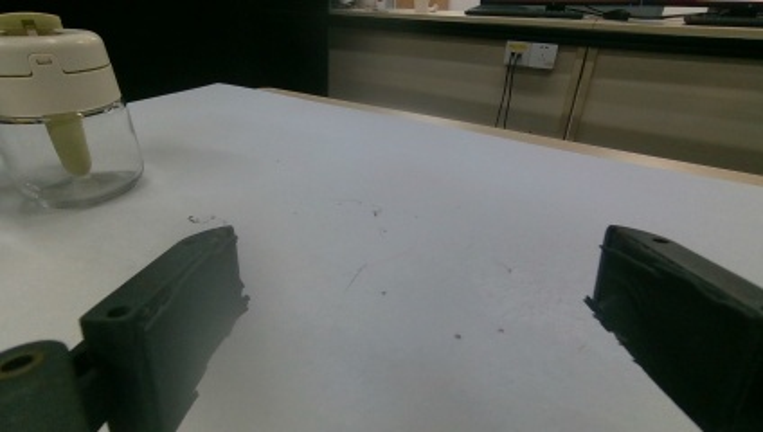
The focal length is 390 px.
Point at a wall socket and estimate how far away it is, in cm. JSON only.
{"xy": [537, 53], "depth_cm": 133.0}
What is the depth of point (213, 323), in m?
0.08
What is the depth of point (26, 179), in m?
0.28
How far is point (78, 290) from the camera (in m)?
0.21
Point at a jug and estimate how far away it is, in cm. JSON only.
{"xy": [71, 150], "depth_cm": 27.2}
